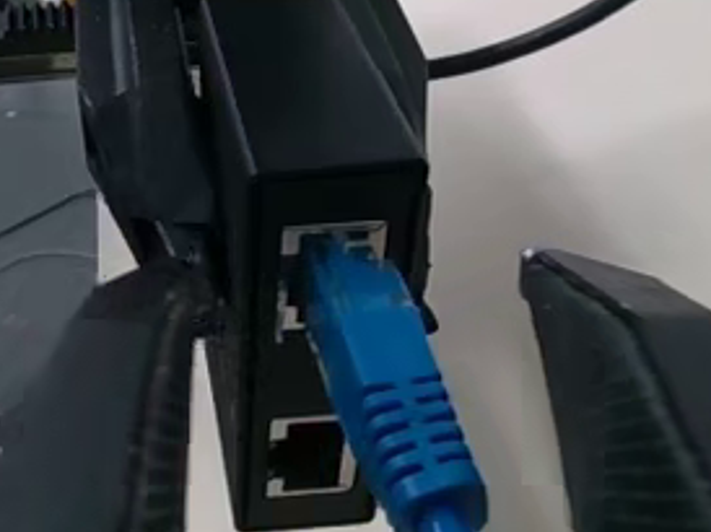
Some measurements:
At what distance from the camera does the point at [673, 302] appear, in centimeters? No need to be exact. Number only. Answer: 9
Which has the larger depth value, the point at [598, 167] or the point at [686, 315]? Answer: point at [598, 167]
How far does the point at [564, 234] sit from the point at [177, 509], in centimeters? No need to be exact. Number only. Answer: 21
